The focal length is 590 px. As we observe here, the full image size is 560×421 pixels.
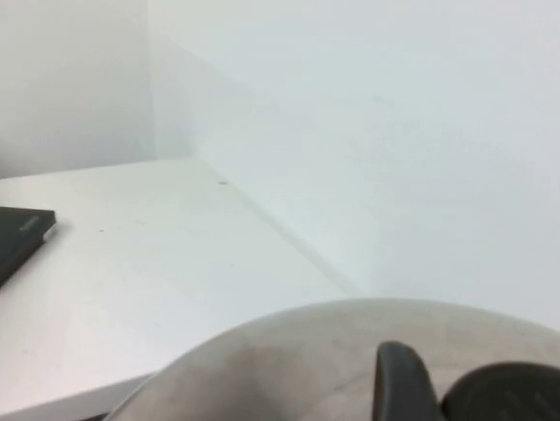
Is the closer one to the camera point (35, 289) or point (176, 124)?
point (35, 289)

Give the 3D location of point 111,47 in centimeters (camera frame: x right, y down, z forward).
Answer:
(-31.9, -30.8, 112.4)

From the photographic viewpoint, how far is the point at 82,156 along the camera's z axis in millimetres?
1190

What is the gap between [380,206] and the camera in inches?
24.75

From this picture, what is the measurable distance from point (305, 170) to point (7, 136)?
2.109ft

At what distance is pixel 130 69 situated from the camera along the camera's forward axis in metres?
1.163

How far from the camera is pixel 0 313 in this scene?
2.115 feet

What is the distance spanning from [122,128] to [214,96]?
0.338 meters

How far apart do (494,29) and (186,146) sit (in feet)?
2.392

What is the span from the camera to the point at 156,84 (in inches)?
46.13

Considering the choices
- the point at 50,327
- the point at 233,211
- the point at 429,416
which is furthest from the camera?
the point at 233,211

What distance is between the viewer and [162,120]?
118.6 centimetres

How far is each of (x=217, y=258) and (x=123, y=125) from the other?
1.796 ft

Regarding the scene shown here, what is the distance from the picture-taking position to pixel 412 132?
55.8 cm

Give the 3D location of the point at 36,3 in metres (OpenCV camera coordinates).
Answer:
(-0.419, -0.356, 1.025)

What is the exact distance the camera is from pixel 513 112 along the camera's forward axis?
45.2 cm

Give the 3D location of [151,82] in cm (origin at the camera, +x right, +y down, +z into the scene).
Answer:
(-25.8, -25.8, 119.4)

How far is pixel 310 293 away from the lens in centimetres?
71.0

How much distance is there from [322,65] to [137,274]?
0.338 metres

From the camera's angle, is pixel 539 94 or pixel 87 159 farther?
pixel 87 159

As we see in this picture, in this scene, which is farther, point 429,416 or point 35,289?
point 35,289

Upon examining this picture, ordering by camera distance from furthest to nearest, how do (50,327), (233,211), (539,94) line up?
(233,211) > (50,327) > (539,94)

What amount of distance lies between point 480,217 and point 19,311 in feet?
1.617
